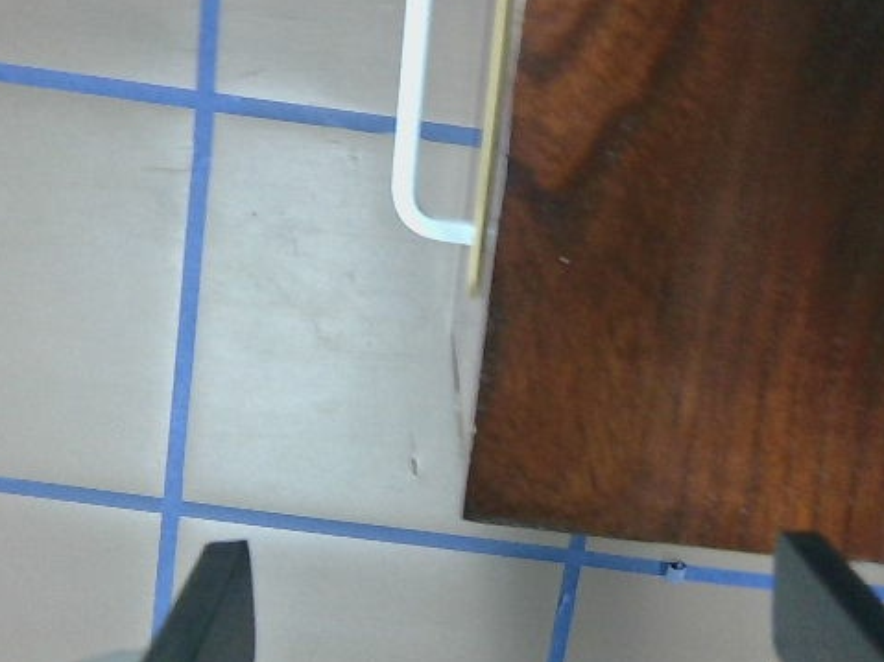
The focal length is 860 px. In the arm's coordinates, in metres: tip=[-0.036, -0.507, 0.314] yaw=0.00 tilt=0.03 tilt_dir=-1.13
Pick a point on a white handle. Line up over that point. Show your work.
White handle: pixel (454, 231)
Spot straight below the gripper: (477, 381)
Error right in the picture ≈ -0.005 m
Error up in the picture ≈ 0.041 m
Picture right, in the arm's axes = (cos(yaw), sin(yaw)) = (cos(0.00), sin(0.00)) = (1.000, 0.000)
Picture up, in the arm's axes = (-sin(yaw), cos(yaw)) = (0.000, 1.000)
Move = error right × picture right + error up × picture up = -0.005 × (1.000, 0.000) + 0.041 × (0.000, 1.000) = (-0.005, 0.041) m
Goal = tip + move = (-0.036, -0.507) + (-0.005, 0.041) = (-0.041, -0.466) m
Length of the move = √((-0.005)² + 0.041²) = 0.041 m
Lined up already (within 0.02 m)? 0.041 ≥ 0.02, so no
